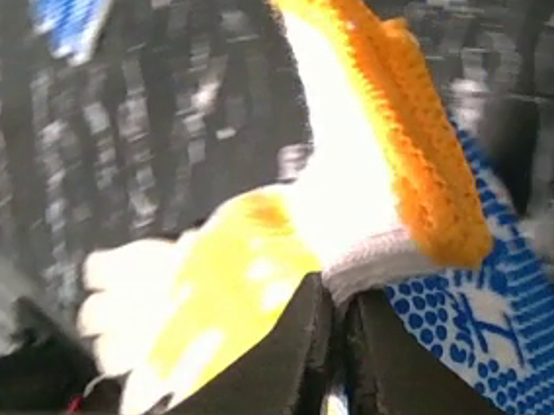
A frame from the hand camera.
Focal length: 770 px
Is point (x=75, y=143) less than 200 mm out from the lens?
No.
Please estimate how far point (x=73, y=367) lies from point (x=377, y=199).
About 534 mm.
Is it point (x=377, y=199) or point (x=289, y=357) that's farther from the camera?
Point (x=377, y=199).
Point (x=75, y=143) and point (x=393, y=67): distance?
About 463 mm.
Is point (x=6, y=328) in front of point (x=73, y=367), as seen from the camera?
No.
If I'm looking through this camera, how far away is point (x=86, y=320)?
About 565 mm.
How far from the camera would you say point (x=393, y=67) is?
About 127 mm.
